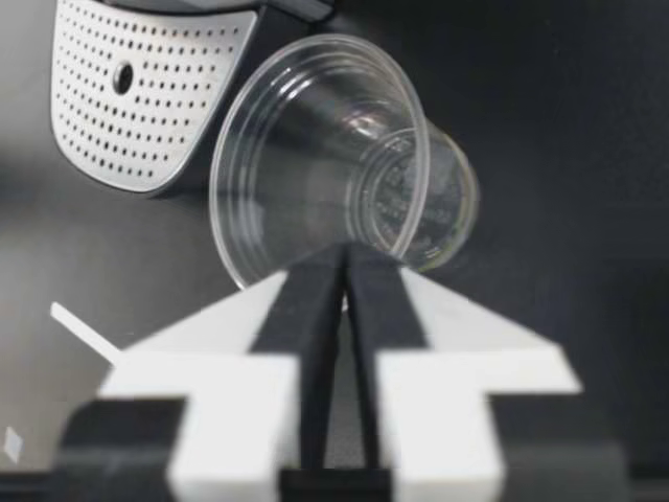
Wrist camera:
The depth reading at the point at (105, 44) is 37 centimeters.
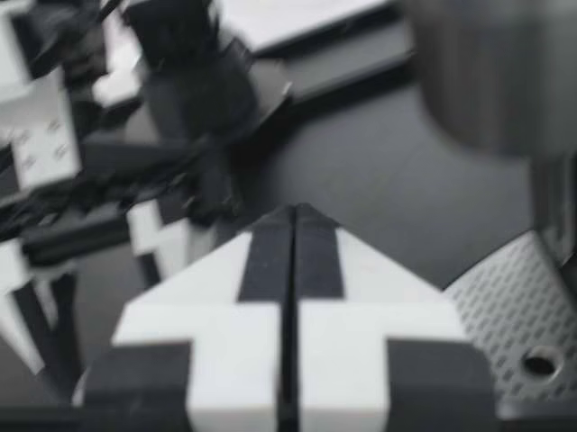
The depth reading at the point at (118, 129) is 76 centimeters.
